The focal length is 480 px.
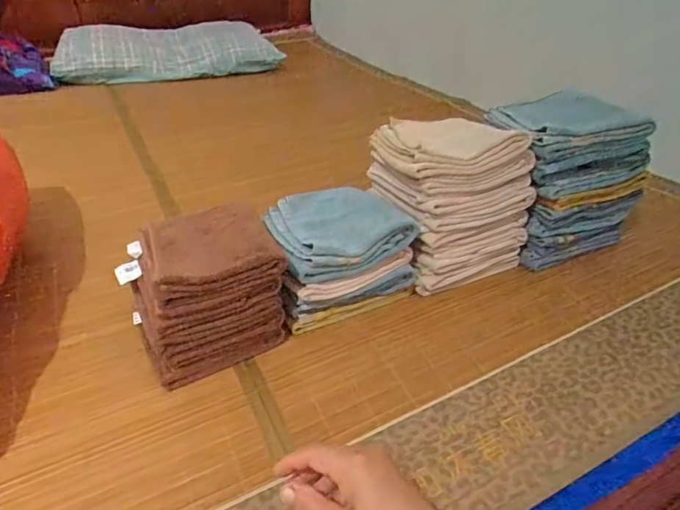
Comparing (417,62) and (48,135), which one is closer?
(48,135)

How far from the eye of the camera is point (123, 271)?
0.56 m

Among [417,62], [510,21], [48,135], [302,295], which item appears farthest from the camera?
[417,62]

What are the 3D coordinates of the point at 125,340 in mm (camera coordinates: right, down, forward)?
(-261, 104, 586)

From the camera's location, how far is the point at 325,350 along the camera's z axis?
559mm

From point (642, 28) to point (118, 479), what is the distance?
0.88m

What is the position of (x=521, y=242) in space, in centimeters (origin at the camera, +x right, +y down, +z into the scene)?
(25.7, -1.7, 68.1)

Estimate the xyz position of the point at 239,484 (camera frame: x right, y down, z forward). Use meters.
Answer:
(-0.094, 0.216, 0.454)

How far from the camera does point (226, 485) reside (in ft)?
1.48

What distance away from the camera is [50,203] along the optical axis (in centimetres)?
86.2

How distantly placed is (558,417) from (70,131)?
41.39 inches

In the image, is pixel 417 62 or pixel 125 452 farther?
pixel 417 62

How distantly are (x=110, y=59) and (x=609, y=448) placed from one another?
156.0 centimetres

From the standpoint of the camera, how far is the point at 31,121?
1025 millimetres

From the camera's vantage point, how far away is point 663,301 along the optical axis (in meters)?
0.62

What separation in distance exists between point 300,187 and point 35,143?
21.77 inches

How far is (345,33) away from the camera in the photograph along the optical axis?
5.892ft

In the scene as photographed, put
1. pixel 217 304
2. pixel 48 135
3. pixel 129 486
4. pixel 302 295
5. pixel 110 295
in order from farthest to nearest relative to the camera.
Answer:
pixel 48 135 → pixel 110 295 → pixel 302 295 → pixel 217 304 → pixel 129 486

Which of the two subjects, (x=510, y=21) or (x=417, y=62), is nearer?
(x=510, y=21)

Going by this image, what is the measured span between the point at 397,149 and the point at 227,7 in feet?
4.97

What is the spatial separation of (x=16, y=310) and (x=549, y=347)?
0.67m

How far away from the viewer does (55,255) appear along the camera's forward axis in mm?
740

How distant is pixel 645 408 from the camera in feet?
1.67
